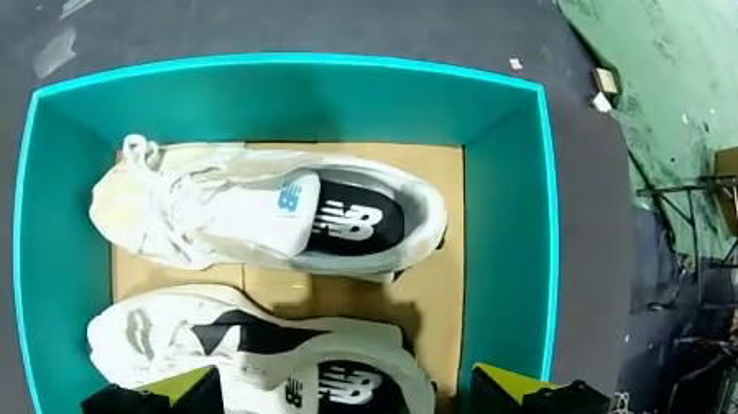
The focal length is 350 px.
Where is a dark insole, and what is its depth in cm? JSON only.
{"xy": [359, 220], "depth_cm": 23.1}
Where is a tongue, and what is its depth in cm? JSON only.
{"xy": [270, 217], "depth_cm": 22.5}
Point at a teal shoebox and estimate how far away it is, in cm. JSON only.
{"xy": [230, 97], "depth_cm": 21.7}
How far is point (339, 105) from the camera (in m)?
0.237
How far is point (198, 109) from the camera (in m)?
0.230
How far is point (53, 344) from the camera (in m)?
0.194
